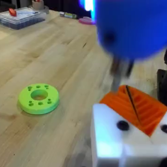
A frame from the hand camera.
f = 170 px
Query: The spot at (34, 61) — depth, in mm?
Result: 532 mm
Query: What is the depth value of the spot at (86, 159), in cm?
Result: 29.4 cm
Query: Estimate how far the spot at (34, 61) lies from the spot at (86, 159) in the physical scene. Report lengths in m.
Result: 0.350 m
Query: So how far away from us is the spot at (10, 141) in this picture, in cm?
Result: 30.6 cm
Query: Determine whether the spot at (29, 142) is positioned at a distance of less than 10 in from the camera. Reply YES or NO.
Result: NO
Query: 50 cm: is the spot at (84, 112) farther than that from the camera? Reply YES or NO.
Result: NO
